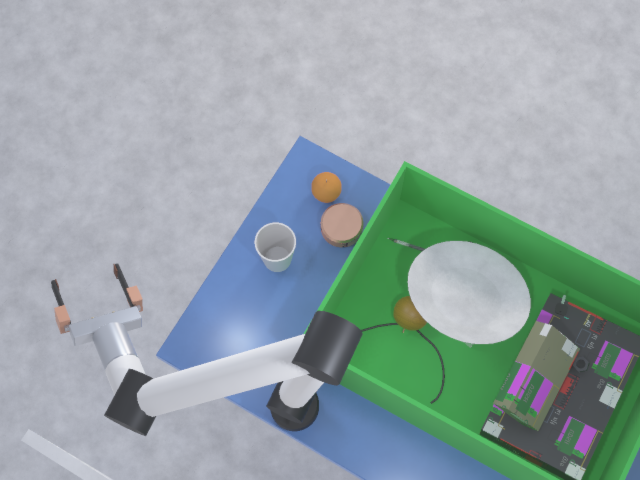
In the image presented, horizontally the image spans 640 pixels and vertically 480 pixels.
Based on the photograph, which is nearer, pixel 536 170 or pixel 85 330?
pixel 85 330

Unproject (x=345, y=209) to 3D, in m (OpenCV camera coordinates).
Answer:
(0.051, -0.061, 2.059)

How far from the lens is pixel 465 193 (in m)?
1.925

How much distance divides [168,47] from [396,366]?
152.2cm

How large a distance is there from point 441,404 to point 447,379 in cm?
5.0

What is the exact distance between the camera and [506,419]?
1.898 metres

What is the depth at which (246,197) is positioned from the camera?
2.954 metres

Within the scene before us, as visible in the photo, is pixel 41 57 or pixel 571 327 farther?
pixel 41 57

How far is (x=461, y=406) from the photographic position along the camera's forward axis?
1961 millimetres

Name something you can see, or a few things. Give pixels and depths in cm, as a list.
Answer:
- plate (469, 292): 192.0 cm
- box (536, 375): 183.7 cm

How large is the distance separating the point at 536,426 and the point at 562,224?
3.852ft

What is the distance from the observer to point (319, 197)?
2.065 metres

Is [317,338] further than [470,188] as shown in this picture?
No

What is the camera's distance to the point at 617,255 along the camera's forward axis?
289.6cm

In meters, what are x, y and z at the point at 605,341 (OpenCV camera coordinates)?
(0.535, 0.190, 1.938)

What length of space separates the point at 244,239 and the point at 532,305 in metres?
0.584

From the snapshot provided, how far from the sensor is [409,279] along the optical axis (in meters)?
1.891

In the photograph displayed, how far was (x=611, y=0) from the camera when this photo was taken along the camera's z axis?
3.169m
